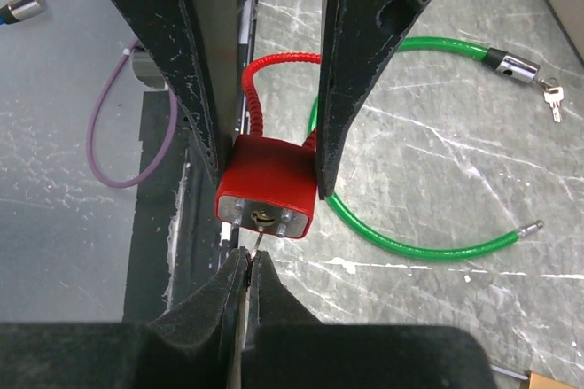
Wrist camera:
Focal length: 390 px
Input: Is the breadth of the lock @ (265, 203) smaller than 6cm?
Output: yep
Input: distance from camera to the lock @ (265, 203)? Answer in a sentence.
Output: I'd say 12.6cm.
Input: Camera distance of the silver key? Answer in a sentence.
Output: The camera is 44.1cm from the silver key.
